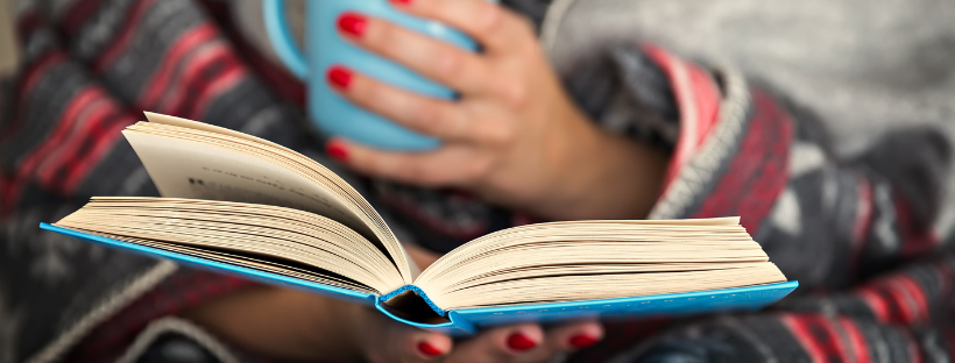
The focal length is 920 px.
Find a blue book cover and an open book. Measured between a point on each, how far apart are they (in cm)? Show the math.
Blue book cover: pixel (488, 317), depth ≈ 33.7 cm
Open book: pixel (368, 260), depth ≈ 33.2 cm
Offset across the image ≈ 4.8 cm
Depth offset = 33.7 - 33.2 = 0.5 cm
Straight-line distance = sqrt(offset across the image^2 + depth offset^2) = sqrt(4.8^2 + 0.5^2) = 4.8 cm
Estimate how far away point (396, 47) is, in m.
0.455
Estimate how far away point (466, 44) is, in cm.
49.5
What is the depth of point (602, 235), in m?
0.324
